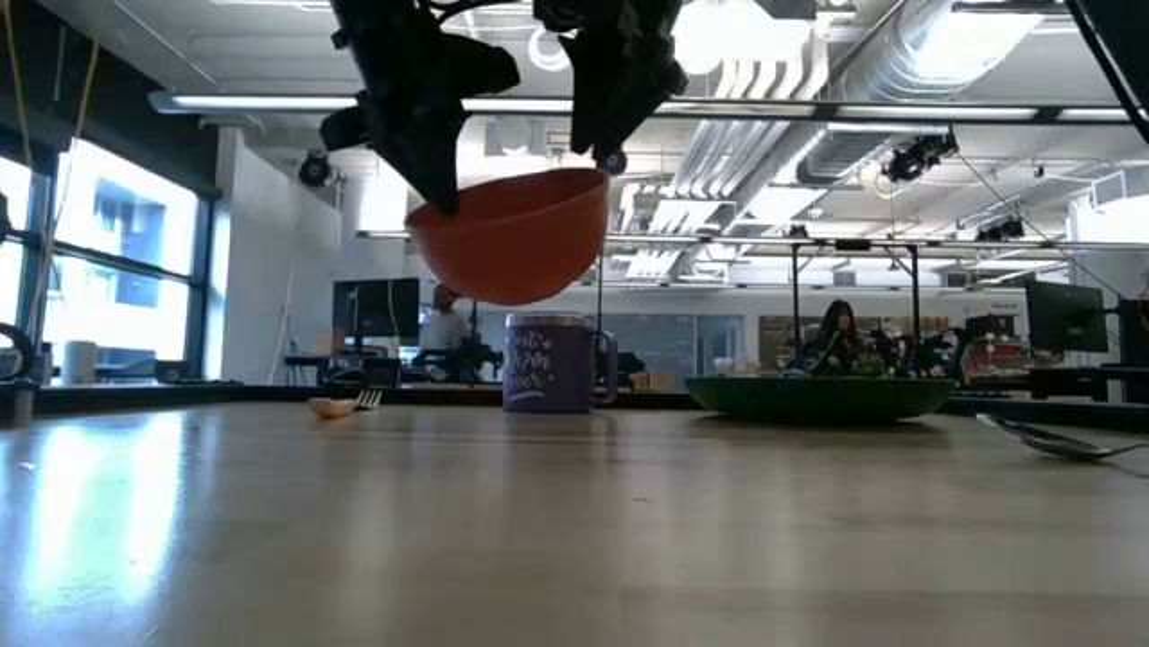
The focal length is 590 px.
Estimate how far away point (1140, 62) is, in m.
0.391
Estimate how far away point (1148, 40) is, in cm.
38.1
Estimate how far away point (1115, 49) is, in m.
0.402
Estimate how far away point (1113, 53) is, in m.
0.404
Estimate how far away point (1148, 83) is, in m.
0.393
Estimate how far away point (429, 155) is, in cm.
44.2
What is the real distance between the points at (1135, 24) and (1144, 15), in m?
0.007
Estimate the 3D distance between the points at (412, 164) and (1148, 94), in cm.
51.3
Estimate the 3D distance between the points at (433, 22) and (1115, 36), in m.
0.476
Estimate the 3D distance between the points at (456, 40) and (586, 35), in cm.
11.4
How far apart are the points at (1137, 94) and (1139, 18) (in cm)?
5.0
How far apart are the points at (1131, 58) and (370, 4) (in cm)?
51.6
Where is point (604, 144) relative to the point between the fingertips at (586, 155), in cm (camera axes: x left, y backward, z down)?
-1.5, -1.3, -1.3
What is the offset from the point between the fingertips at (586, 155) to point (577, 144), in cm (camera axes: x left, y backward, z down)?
0.7, 2.4, -0.1
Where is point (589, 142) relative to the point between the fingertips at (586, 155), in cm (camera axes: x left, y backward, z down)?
-0.2, 2.9, -0.1
